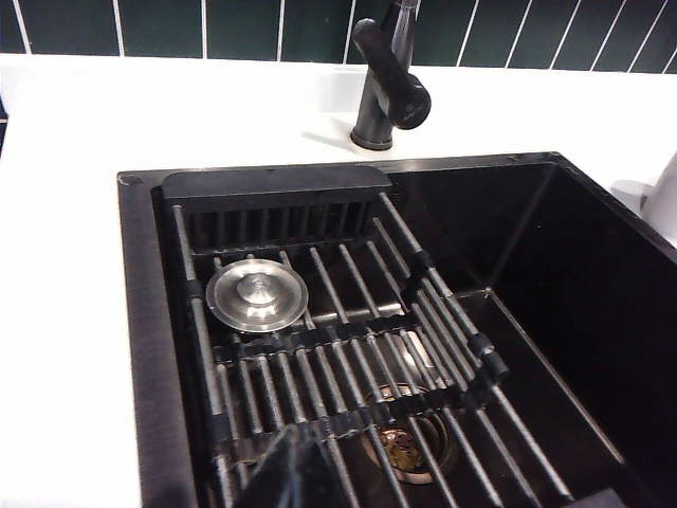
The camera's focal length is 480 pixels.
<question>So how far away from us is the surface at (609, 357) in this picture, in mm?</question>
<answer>approx. 526 millimetres</answer>
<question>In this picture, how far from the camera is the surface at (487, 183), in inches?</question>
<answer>approx. 21.7 inches</answer>
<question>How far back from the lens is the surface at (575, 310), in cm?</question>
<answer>approx. 56.1 centimetres</answer>
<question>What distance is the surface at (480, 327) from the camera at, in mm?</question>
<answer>approx. 634 millimetres</answer>
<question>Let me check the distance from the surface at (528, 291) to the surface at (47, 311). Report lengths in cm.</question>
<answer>approx. 53.2 centimetres</answer>
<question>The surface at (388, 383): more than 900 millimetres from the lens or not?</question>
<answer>no</answer>
